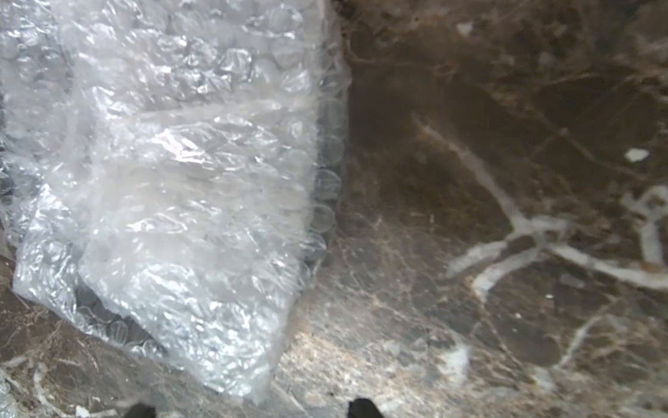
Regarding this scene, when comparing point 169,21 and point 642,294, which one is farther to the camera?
point 642,294

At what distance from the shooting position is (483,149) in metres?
0.13

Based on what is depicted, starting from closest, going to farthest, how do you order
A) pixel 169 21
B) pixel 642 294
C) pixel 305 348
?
pixel 169 21, pixel 642 294, pixel 305 348

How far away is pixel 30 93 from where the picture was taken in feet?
0.42

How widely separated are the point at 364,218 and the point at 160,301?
2.93 inches

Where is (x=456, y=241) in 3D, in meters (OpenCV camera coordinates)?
(0.037, 0.009, 0.139)

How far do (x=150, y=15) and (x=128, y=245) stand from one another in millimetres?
70

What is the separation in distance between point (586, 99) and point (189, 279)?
12.5 cm

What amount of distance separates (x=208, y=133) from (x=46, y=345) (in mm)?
159

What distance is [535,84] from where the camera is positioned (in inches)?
4.97

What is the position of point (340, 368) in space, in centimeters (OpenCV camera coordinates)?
(0.1, 5.6, 15.6)

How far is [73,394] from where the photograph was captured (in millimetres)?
189

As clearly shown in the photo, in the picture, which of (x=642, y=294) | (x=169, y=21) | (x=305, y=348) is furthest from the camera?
(x=305, y=348)

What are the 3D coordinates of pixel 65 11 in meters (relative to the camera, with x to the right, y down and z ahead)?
(-0.087, -0.060, 0.114)

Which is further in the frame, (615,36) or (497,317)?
(497,317)

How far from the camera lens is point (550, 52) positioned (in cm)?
12.4

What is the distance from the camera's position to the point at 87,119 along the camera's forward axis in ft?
0.40

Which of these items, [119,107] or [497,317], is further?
[497,317]

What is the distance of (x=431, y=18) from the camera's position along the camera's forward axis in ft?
0.41

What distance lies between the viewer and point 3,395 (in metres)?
0.20

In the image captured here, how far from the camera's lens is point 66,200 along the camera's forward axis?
131mm

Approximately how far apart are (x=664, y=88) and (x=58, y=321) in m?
0.24

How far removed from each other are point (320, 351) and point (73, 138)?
0.12 m
